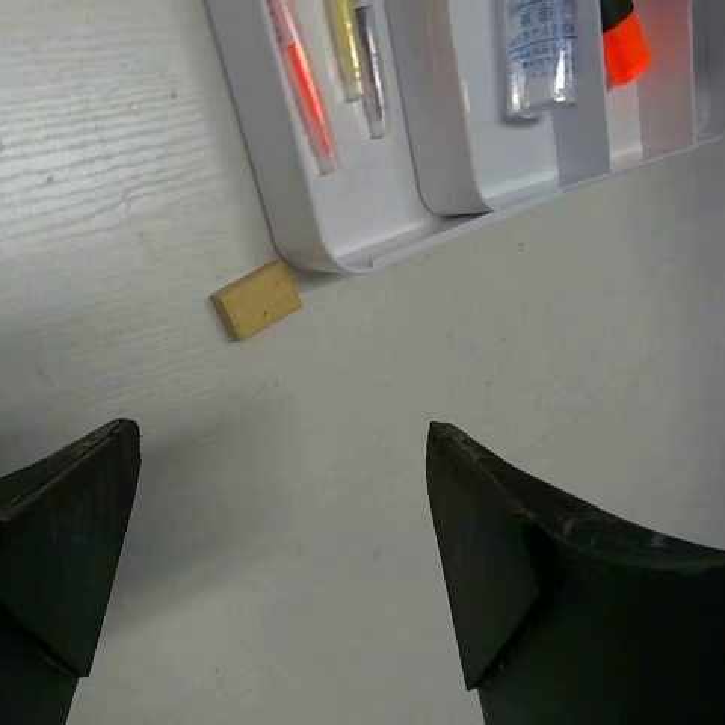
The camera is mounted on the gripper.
To grasp the beige eraser near 254,302, what opening width is needed? -> approx. 2.3 centimeters
length the beige eraser near 254,302 please -> approx. 3.4 centimeters
How far is the beige eraser near 254,302 away from the orange-ended highlighter near 301,74? -> approx. 9.8 centimeters
